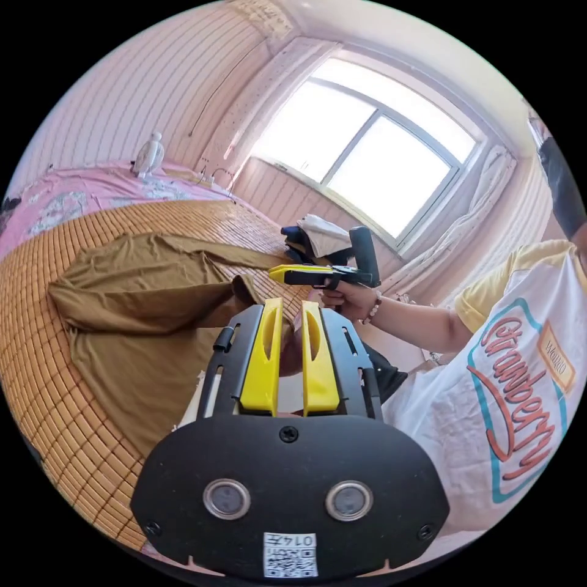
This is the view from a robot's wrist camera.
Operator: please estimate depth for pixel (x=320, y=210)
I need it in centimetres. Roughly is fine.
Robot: I'd estimate 151 centimetres.
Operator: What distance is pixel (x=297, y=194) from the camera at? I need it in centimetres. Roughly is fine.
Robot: Somewhere near 151 centimetres.
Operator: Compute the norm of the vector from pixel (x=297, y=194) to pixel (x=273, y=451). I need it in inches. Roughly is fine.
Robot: They're about 71 inches apart.
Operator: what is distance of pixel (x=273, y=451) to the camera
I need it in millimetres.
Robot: Close to 40 millimetres.
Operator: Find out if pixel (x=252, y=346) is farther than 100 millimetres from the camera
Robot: no
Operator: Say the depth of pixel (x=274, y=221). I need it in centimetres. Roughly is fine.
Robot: I'd estimate 167 centimetres.
